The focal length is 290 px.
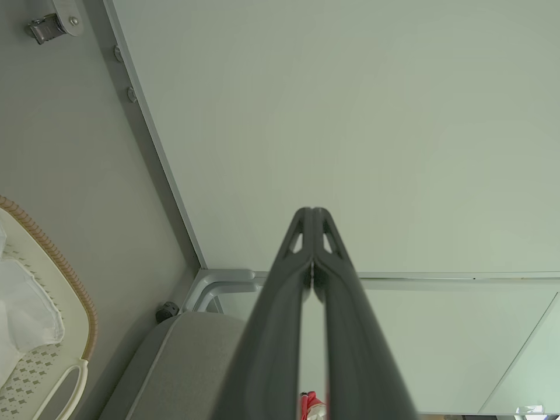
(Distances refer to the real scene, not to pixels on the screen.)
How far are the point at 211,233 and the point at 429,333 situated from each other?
2.838 ft

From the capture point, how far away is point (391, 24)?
0.496 metres

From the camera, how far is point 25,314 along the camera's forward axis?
0.433m

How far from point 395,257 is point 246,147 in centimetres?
54.0

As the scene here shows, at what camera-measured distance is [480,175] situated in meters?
0.629

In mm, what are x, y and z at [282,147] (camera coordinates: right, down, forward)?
(9, -151, 687)

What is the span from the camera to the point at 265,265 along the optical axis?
947 mm

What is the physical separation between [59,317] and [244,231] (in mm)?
491

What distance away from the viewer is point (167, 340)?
2.282ft

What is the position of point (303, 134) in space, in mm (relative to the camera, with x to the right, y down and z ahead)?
(58, -177, 658)

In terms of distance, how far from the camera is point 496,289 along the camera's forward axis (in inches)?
32.76

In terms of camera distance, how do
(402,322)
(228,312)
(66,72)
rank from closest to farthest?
(66,72), (402,322), (228,312)

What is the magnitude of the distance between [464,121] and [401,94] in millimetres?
150

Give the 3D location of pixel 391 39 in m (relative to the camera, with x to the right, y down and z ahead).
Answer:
(0.212, -0.325, 0.509)

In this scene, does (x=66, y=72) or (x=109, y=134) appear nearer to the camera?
(x=66, y=72)

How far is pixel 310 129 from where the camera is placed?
64.8 centimetres

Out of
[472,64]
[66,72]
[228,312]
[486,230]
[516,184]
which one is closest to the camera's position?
[472,64]

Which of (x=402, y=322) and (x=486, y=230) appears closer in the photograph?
(x=486, y=230)

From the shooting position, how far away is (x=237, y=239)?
89.3 centimetres

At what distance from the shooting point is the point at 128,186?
0.739 meters

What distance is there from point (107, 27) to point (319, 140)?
1.795 ft

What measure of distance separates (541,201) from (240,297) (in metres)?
0.956
